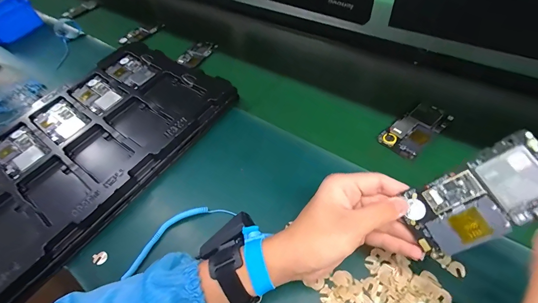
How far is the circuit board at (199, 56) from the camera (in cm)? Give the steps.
Opposite edges: (176, 61), (217, 45)
Physical span ~ 10.6 cm
Span in the image = sqrt((217 - 176)**2 + (61 - 45)**2) = 44 px
Focal length ~ 280 px
Distance from the camera = focal length * physical span / span in the image = 280 * 10.6 / 44 = 67.5 cm
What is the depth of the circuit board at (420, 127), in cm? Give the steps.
Opposite edges: (393, 151), (438, 108)
Physical span ~ 10.4 cm
Span in the image = sqrt((438 - 393)**2 + (151 - 108)**2) = 62 px
Distance from the camera = focal length * physical span / span in the image = 280 * 10.4 / 62 = 47.0 cm
